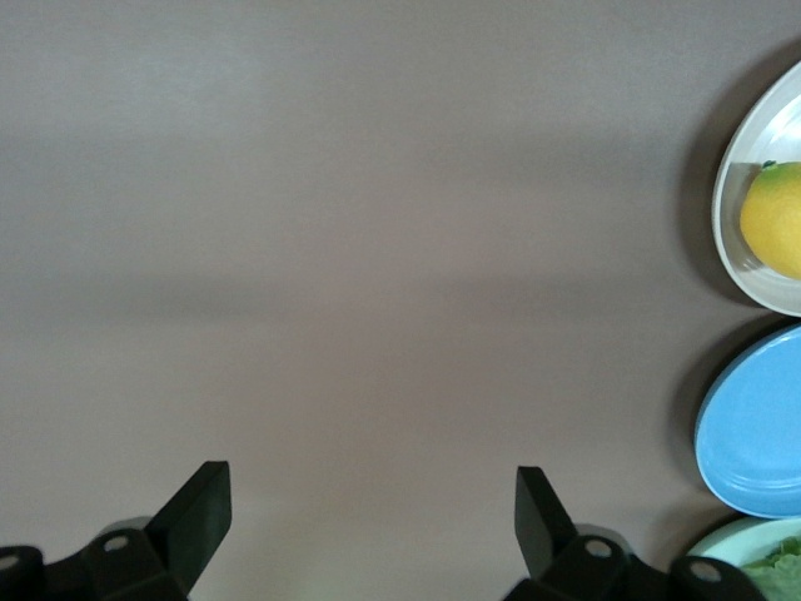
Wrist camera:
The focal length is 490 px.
Operator question: how far should I jog the arm left/right and up/down to center on the lemon? Use a full sentence. The horizontal and vertical correction to target the lemon is 24.7 cm to the right and 10.5 cm up.
Is the gripper going to be short of the lemon even after moving 25 cm in the direction it points? Write 1 for yes and 0 for no. 0
